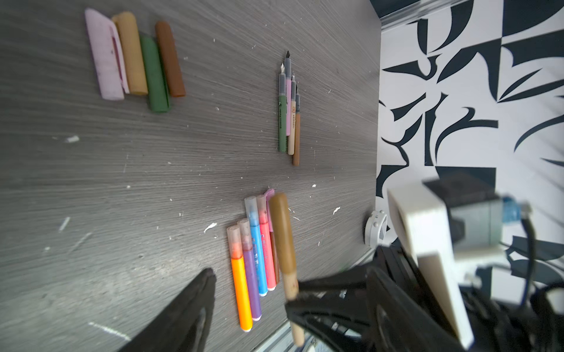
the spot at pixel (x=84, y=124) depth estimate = 5.9 inches
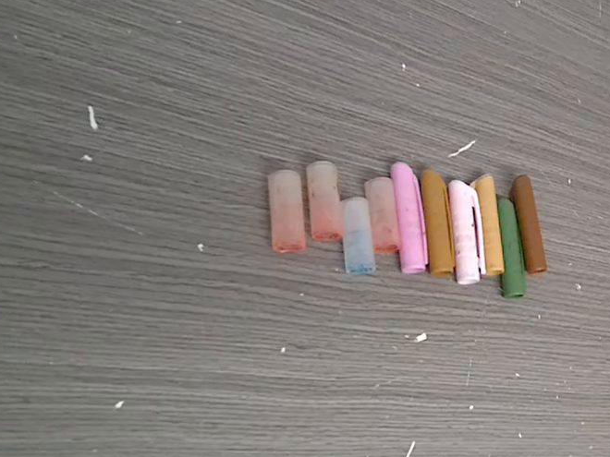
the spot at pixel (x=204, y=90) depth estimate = 14.0 inches
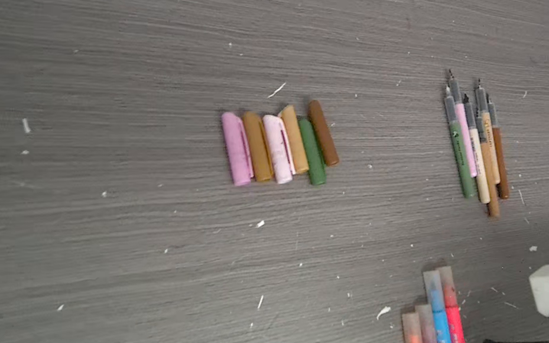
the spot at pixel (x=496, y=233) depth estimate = 16.2 inches
